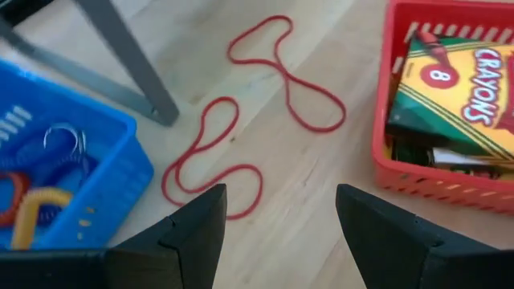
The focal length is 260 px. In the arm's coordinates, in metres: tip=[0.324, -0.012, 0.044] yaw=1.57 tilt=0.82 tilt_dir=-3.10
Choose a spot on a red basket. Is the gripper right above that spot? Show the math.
Red basket: pixel (477, 20)
Going straight down, the gripper lands at: (281, 218)
Offset right in the image ≈ 0.116 m
Offset up in the image ≈ 0.099 m
Image right, in the arm's axes = (cos(yaw), sin(yaw)) = (cos(1.57), sin(1.57)) = (0.001, 1.000)
Image up, in the arm's axes = (-sin(yaw), cos(yaw)) = (-1.000, 0.001)
Move = offset right * image right + offset up * image up = 0.116 * (0.001, 1.000) + 0.099 * (-1.000, 0.001) = (-0.099, 0.116) m
Target = tip + move = (0.324, -0.012) + (-0.099, 0.116) = (0.225, 0.104) m
Length of the move = sqrt((-0.099)^2 + 0.116^2) = 0.153 m
Lined up (within 0.02 m)? 0.153 >= 0.02, so no
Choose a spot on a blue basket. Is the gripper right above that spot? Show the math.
Blue basket: pixel (84, 225)
Going straight down, the gripper lands at: (281, 218)
Offset right in the image ≈ -0.105 m
Offset up in the image ≈ -0.007 m
Image right, in the arm's axes = (cos(yaw), sin(yaw)) = (cos(1.57), sin(1.57)) = (0.001, 1.000)
Image up, in the arm's axes = (-sin(yaw), cos(yaw)) = (-1.000, 0.001)
Move = offset right * image right + offset up * image up = -0.105 * (0.001, 1.000) + (-0.007) * (-1.000, 0.001) = (0.007, -0.105) m
Target = tip + move = (0.324, -0.012) + (0.007, -0.105) = (0.331, -0.117) m
Length of the move = sqrt(0.007^2 + (-0.105)^2) = 0.105 m
Lined up (within 0.02 m)? 0.105 >= 0.02, so no
